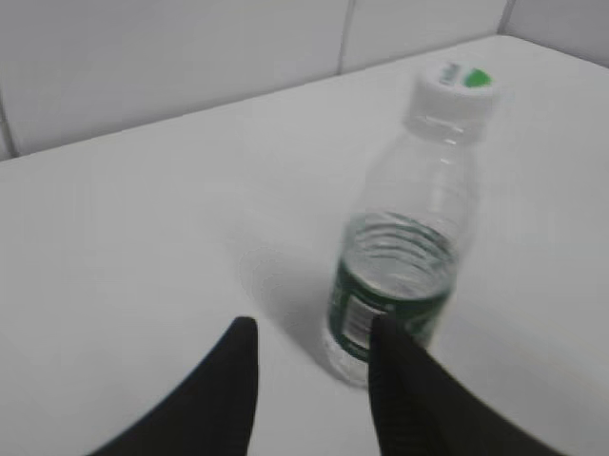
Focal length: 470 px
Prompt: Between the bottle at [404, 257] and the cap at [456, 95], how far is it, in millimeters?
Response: 71 mm

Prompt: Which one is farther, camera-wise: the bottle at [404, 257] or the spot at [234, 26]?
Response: the spot at [234, 26]

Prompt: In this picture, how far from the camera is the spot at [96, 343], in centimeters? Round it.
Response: 26 cm

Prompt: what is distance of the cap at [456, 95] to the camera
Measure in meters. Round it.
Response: 0.16 m

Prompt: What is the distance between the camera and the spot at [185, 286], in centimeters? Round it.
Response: 30 cm

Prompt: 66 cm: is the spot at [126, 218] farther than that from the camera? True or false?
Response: false

